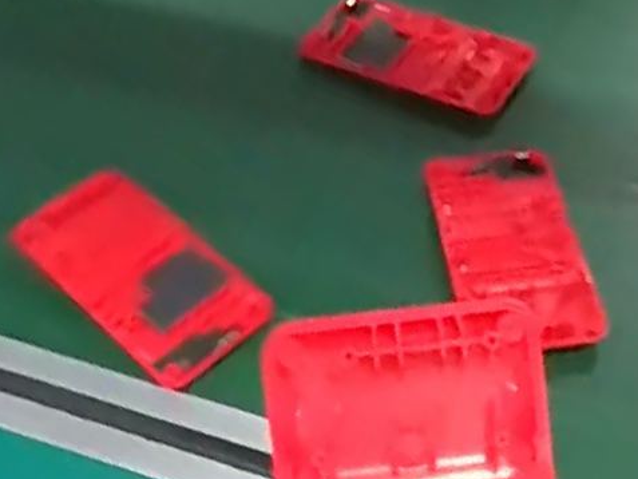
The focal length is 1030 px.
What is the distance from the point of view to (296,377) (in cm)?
23.0

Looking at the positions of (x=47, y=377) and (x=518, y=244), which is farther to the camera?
(x=47, y=377)

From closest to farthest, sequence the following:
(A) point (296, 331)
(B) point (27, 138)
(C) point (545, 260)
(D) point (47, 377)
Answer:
1. (A) point (296, 331)
2. (C) point (545, 260)
3. (D) point (47, 377)
4. (B) point (27, 138)

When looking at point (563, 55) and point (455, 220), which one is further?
point (563, 55)

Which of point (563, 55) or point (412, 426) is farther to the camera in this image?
point (563, 55)

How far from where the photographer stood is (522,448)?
0.229 m

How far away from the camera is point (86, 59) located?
87.1 cm

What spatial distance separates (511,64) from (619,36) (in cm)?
38.8

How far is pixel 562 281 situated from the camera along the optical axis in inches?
18.02

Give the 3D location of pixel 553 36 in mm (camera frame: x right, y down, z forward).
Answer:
(213, -184, 922)

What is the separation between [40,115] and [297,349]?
2.194 feet

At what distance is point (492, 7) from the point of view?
3.165ft

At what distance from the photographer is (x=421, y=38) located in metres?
0.571

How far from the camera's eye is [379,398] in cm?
23.3

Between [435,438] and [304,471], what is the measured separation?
0.101 ft

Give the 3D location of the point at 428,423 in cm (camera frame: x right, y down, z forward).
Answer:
(2.5, 4.2, 23.4)

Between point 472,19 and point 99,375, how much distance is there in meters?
0.569

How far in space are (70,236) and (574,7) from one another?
56.8cm

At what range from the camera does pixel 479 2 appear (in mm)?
966

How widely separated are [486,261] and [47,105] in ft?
1.650

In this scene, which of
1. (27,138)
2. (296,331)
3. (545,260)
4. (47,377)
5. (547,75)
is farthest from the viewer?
(547,75)

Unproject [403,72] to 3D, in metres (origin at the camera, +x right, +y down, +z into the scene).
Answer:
(0.046, -0.090, 0.554)

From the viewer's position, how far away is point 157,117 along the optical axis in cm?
94.8
